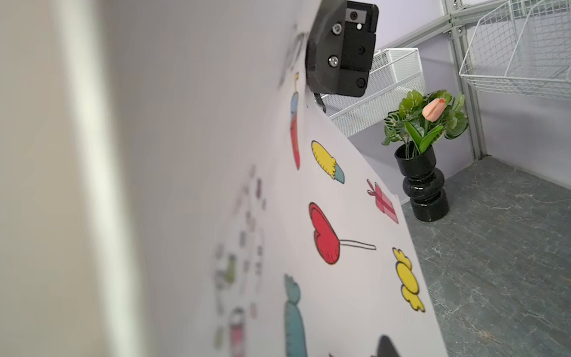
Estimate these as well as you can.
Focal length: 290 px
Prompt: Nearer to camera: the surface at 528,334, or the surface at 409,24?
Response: Going with the surface at 528,334.

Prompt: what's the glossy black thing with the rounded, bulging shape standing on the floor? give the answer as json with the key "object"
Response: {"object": "vase"}

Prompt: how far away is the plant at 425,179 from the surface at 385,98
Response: My estimate is 20.7 cm.

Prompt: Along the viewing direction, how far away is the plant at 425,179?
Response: I'd say 66.0 cm.

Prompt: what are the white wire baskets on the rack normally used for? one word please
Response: storage

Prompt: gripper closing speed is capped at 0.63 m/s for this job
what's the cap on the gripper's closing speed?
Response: the gripper's closing speed is capped at 0.63 m/s.

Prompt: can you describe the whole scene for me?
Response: a white surface with colorful cartoon-style drawings, including a red heart shape and yellow candy, fills much of the view at a steep tilt. behind it, a black vase with green leaves and a pinkish-orange flower stands on a dark grey floor, near white wire baskets on a metal frame. part of a black mechanical piece shows at the top, and the left side is pale and blurry.

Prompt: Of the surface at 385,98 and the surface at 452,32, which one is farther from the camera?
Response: It's the surface at 452,32.

